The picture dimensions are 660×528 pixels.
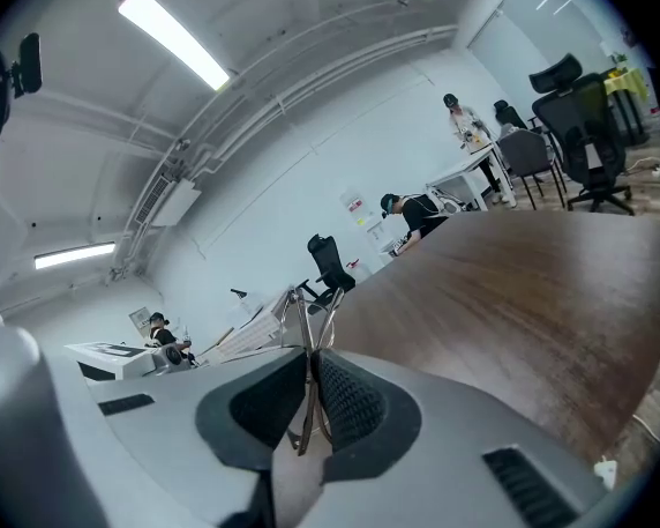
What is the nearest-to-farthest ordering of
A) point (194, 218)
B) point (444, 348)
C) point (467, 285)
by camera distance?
point (444, 348)
point (467, 285)
point (194, 218)

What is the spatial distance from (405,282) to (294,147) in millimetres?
2571

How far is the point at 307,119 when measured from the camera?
85.07 inches

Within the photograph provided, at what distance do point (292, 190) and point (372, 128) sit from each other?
148.0cm

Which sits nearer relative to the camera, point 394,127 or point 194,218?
point 394,127

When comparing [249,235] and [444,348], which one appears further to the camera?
[249,235]

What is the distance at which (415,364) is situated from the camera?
0.914 feet

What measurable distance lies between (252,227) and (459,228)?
2.604m

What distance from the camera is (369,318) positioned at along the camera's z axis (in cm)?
50.8

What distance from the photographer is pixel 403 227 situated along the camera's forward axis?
2.246 meters

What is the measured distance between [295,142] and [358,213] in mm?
1400

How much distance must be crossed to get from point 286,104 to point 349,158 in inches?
44.14

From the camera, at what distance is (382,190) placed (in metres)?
2.300

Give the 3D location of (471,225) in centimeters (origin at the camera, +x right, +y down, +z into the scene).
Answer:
(50.4, -13.4, 53.1)

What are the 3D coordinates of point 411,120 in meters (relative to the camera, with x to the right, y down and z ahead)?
(1.255, -2.122, 2.081)

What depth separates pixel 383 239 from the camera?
2264mm

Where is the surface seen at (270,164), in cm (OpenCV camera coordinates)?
(-86.6, -149.4, 231.5)

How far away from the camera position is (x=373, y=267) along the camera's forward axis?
8.193ft

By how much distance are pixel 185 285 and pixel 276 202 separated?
252.8 centimetres

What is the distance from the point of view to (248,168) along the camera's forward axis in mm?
2334

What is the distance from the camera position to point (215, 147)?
1.872 metres

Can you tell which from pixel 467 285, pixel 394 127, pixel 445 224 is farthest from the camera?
pixel 394 127
